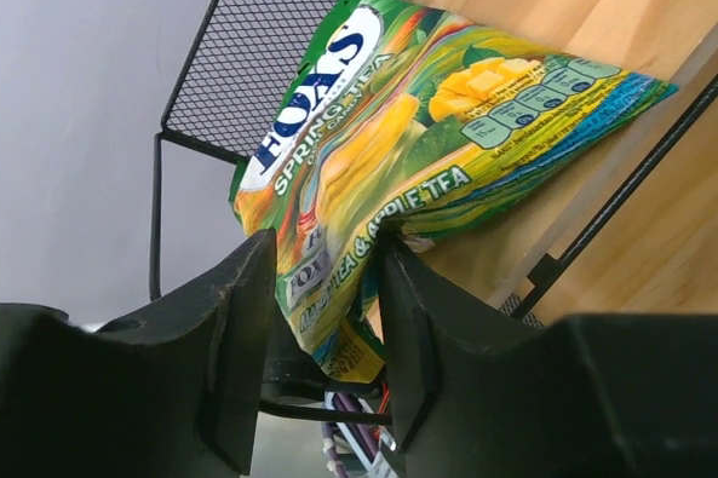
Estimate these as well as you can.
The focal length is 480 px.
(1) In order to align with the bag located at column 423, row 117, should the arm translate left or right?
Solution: right
